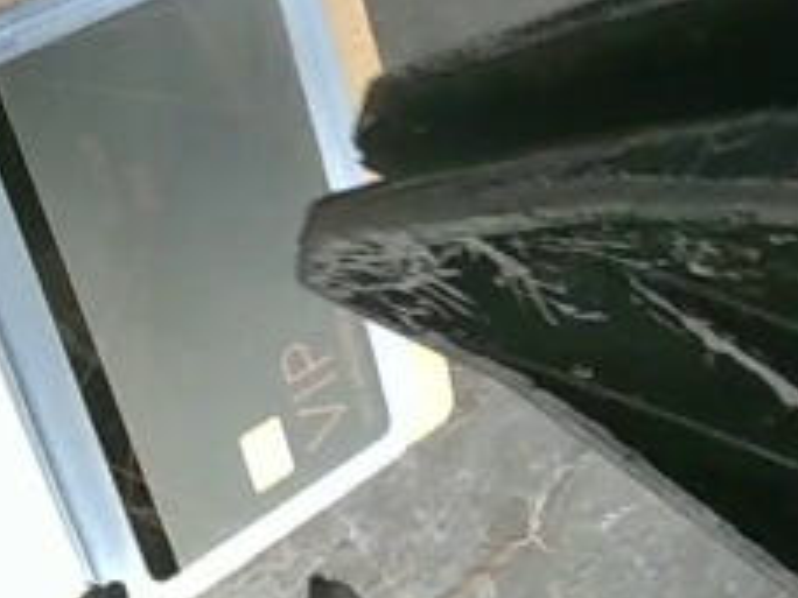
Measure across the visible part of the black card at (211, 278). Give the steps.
True span ≈ 8.4 cm
Edges: (114, 19), (293, 494)
Span in the image = √((293 - 114)² + (494 - 19)²) = 508 px
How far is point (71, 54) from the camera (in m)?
0.20
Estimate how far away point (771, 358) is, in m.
0.15
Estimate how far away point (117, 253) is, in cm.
20.6
